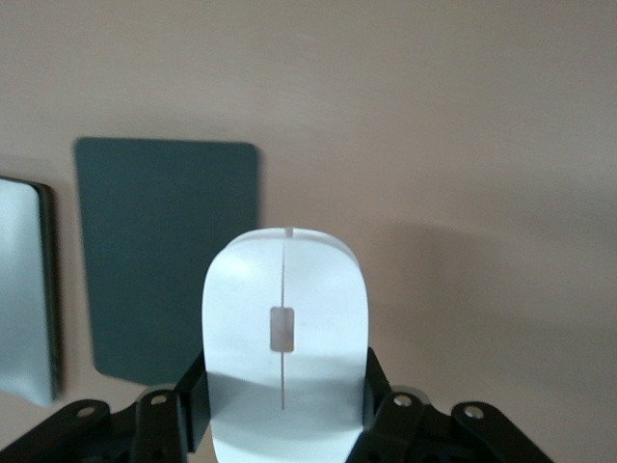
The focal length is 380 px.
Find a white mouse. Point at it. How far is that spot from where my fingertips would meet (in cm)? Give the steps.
Where the fingertips would meet: pixel (288, 377), depth ≈ 16.4 cm
White mouse: pixel (285, 306), depth ≈ 13.2 cm
Ahead = object depth - fingertip depth = 13.2 - 16.4 = -3.2 cm
Right of the fingertips ≈ 0.1 cm
Down from the fingertips ≈ -3.7 cm
Total distance = √(ahead² + right² + down²) = √((-3.2)² + 0.1² + (-3.7)²) = 4.9 cm
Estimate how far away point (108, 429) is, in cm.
10.5
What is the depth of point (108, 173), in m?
0.284
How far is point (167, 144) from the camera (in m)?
0.263
